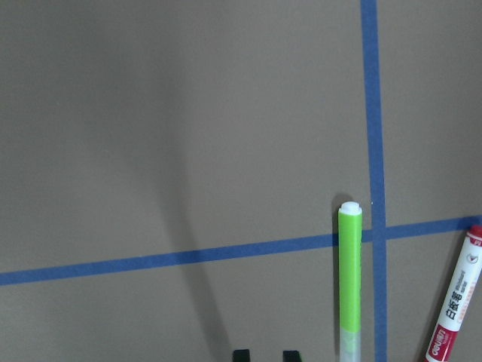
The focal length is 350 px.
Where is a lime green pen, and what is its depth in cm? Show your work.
Pixel: (350, 213)
Endpoints: (339, 281), (360, 281)
Apparent size = 360 - 339 = 21 px
Actual size: about 1.5 cm
Depth = focal length * actual size / apparent size = 350 * 1.5 / 21 = 25.0 cm
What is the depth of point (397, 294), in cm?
26.7
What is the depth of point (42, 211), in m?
0.244
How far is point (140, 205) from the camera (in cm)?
24.5
